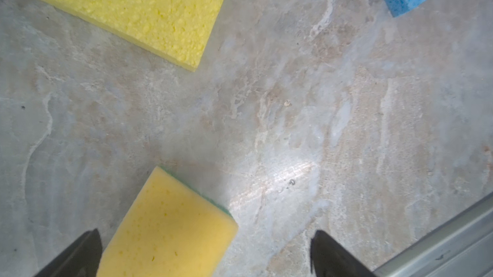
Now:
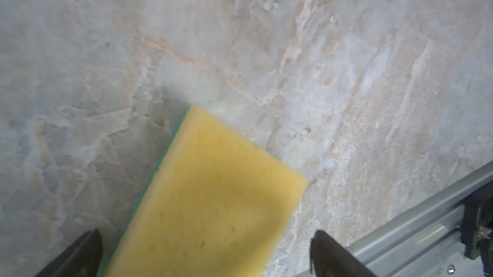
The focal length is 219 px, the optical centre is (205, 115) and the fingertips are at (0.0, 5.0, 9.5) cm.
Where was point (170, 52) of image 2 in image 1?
[180, 164]
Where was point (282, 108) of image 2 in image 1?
[265, 174]
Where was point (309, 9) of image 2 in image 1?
[264, 105]
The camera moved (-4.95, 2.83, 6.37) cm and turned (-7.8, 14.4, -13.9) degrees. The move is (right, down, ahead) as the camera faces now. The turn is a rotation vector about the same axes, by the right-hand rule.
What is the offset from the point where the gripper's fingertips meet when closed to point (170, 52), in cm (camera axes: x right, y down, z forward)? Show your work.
Same point in image 1: (180, 164)
Lens distortion: small, but non-square pixels can throw off triangulation
Depth ≈ 9.6 cm
Right of the camera ≈ -1.5 cm
Down from the camera ≈ -2.6 cm
Offset = (right, down, depth) − fingertips = (-1.5, -2.6, 9.6) − (0.0, 5.0, 9.5) = (-1.5, -7.6, 0.1) cm
If I closed now, would that point be between the fingertips? no
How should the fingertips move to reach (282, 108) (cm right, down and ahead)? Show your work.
Same point in image 1: (265, 174)
Lens distortion: small
With the camera's turn undone = (265, 174) rotated by (7.8, -14.4, 13.9) degrees = (197, 147)
Disparity in x = 197 − 282 = -85 px
Pixels from centre = 197 − 205 = -8 px
Depth = (focal length × move right − pixels from centre × move ahead) ÷ disparity = (219 × (-4.95) − (-8) × 6.37) ÷ (-85) = (-1084.05 − (-50.96)) ÷ (-85) = -1033.09 ÷ (-85) = 12.2 cm
Right of the camera = (x − centre x) × depth ÷ focal length = (282 − 205) × 12.2 ÷ 219 = 4.3 cm
Down from the camera = (y − centre y) × depth ÷ focal length = (108 − 115) × 12.2 ÷ 219 = -0.4 cm
Offset = (right, down, depth) − fingertips = (4.3, -0.4, 12.2) − (0.0, 5.0, 9.5) = (4.3, -5.4, 2.7) cm
If I closed now, would that point be between the fingertips? no
